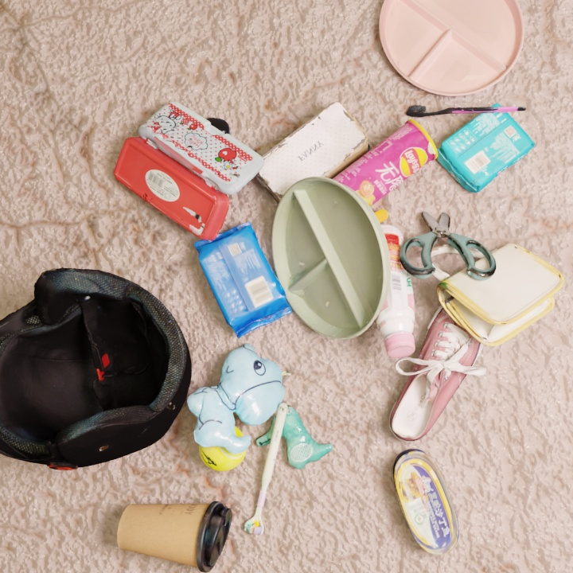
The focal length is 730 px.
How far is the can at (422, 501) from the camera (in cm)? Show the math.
Opposite edges: (406, 449), (443, 553)
Actual span ≈ 15.6 cm
Apparent span = √((443 − 406)² + (553 − 449)²) = 110 px
Distance = focal length × actual span ÷ apparent span = 730 × 15.6 ÷ 110 = 103.5 cm
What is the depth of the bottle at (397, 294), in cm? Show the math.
Opposite edges: (393, 226), (396, 360)
Actual span ≈ 19.1 cm
Apparent span = √((396 − 393)² + (360 − 226)²) = 134 px
Distance = focal length × actual span ÷ apparent span = 730 × 19.1 ÷ 134 = 104.1 cm
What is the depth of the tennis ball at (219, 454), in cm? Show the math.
Opposite edges: (199, 456), (242, 433)
Actual span ≈ 6.9 cm
Apparent span = √((242 − 199)² + (456 − 433)²) = 49 px
Distance = focal length × actual span ÷ apparent span = 730 × 6.9 ÷ 49 = 102.8 cm
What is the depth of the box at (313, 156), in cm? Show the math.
Opposite edges: (266, 189), (357, 121)
Actual span ≈ 17.0 cm
Apparent span = √((357 − 266)² + (189 − 121)²) = 114 px
Distance = focal length × actual span ÷ apparent span = 730 × 17.0 ÷ 114 = 108.9 cm
